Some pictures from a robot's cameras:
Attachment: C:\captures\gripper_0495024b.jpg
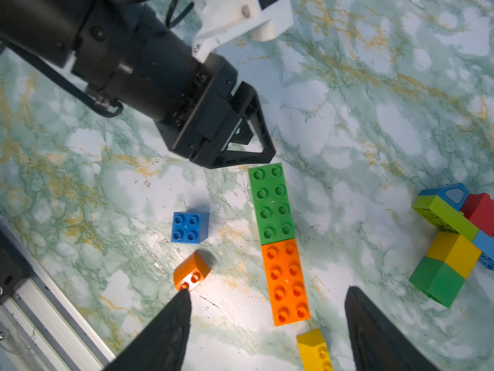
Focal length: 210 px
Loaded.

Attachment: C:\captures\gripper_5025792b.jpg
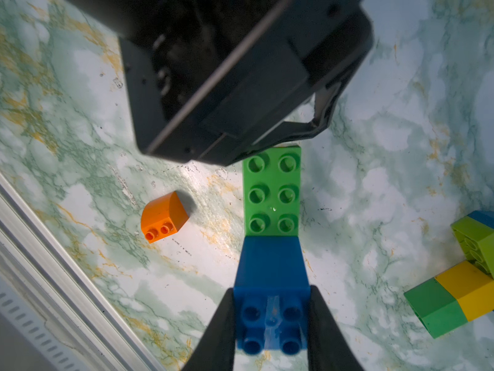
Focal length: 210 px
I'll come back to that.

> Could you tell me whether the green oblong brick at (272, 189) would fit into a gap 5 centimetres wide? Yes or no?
Yes
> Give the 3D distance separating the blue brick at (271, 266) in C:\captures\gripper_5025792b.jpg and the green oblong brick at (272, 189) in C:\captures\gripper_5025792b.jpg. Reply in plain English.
The straight-line distance between the blue brick at (271, 266) in C:\captures\gripper_5025792b.jpg and the green oblong brick at (272, 189) in C:\captures\gripper_5025792b.jpg is 3.6 centimetres.
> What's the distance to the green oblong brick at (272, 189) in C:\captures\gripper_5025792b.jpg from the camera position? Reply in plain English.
The camera's distance to the green oblong brick at (272, 189) in C:\captures\gripper_5025792b.jpg comes out to 11.1 centimetres.
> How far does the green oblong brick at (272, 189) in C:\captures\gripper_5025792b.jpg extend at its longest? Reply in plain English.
The physical length of the green oblong brick at (272, 189) in C:\captures\gripper_5025792b.jpg comes to roughly 4.5 centimetres.
